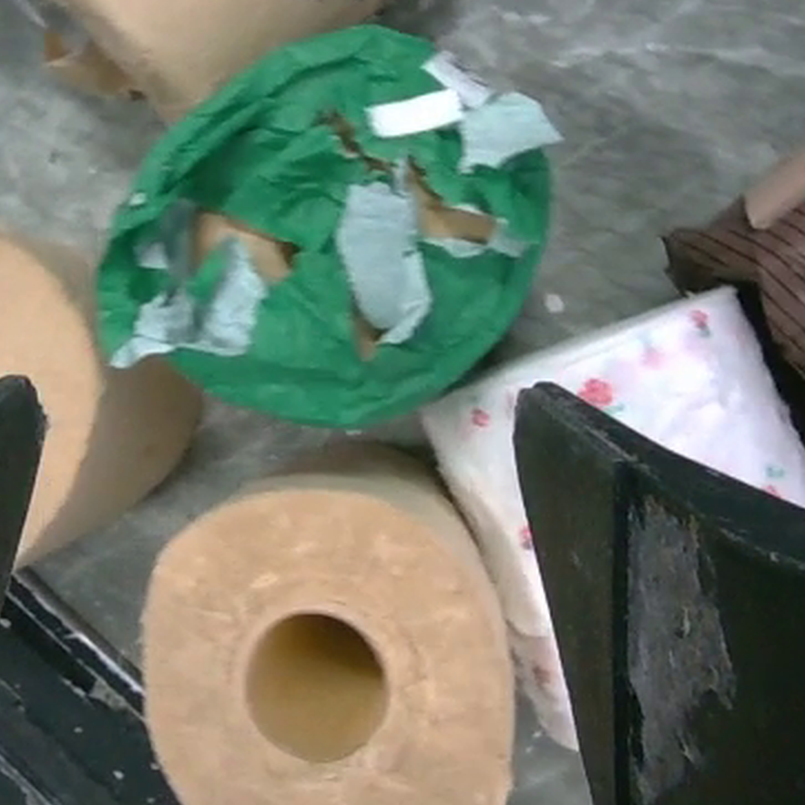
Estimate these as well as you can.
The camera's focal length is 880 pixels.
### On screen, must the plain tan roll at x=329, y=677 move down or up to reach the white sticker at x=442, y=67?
Up.

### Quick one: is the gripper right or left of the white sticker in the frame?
Left.

